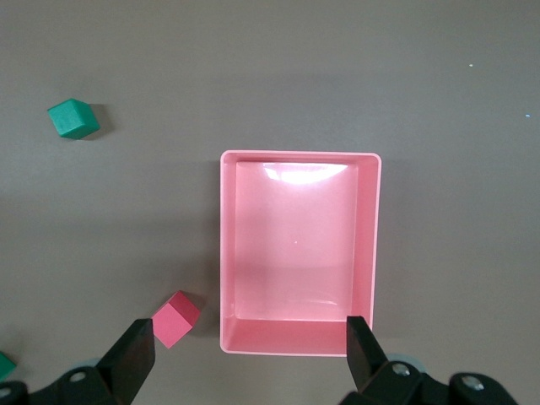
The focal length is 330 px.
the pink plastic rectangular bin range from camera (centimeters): 58.9
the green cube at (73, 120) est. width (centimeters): 6.4
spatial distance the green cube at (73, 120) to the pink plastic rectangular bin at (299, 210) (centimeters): 41.0
